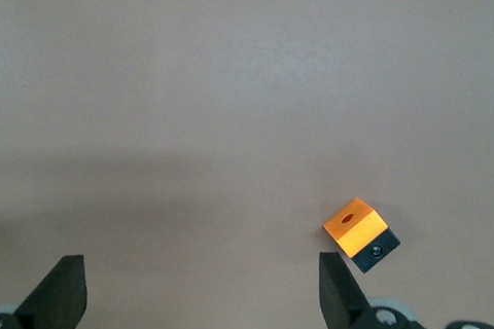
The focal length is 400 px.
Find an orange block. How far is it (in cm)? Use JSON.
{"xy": [357, 224], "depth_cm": 56.3}
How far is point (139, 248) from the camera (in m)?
0.63
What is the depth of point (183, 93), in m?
0.62
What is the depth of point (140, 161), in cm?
62.8
